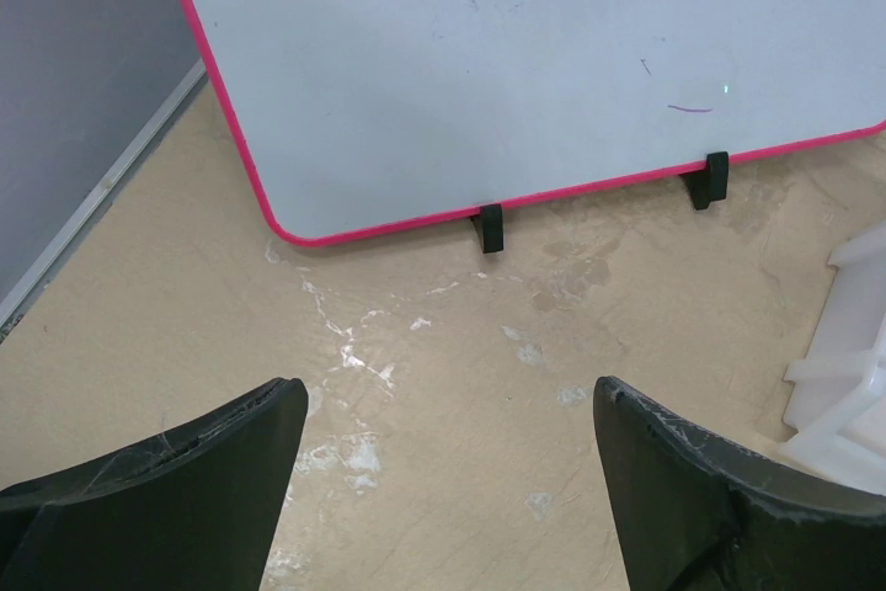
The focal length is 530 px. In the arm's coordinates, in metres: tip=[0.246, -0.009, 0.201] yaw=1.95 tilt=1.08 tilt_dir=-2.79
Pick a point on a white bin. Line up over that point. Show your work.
White bin: pixel (855, 448)
Spot straight below the gripper: (444, 415)
Offset right in the image ~ 0.232 m
Offset up in the image ~ -0.019 m
Image right, in the arm's axes = (cos(yaw), sin(yaw)) = (cos(1.95), sin(1.95)) = (-0.370, 0.929)
Image up, in the arm's axes = (-sin(yaw), cos(yaw)) = (-0.929, -0.370)
Move = offset right * image right + offset up * image up = 0.232 * (-0.370, 0.929) + (-0.019) * (-0.929, -0.370) = (-0.068, 0.223) m
New position = tip + move = (0.246, -0.009) + (-0.068, 0.223) = (0.178, 0.214) m
Length of the move = sqrt((-0.068)**2 + 0.223**2) = 0.233 m
Lined up before the move (within 0.02 m)? 0.233 >= 0.02, so no
